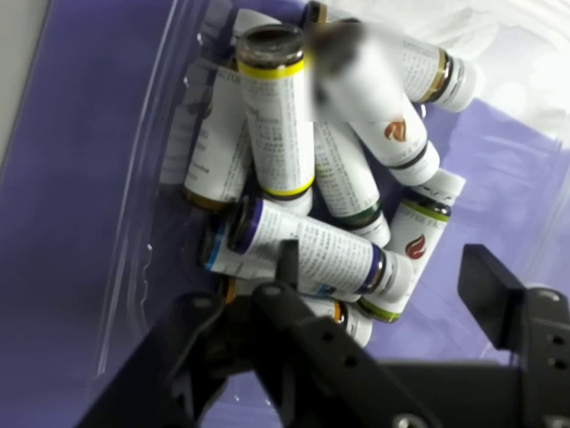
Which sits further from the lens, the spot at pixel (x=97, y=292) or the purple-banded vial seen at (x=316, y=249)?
the spot at pixel (x=97, y=292)
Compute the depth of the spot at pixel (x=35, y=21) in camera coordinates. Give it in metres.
It's roughly 0.170 metres from the lens.
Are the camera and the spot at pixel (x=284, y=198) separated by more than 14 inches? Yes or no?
No
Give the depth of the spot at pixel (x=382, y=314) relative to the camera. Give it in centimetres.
I'd estimate 20.7 centimetres.
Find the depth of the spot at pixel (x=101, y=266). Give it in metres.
0.203 metres, roughly.
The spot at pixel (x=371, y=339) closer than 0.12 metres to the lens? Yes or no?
No
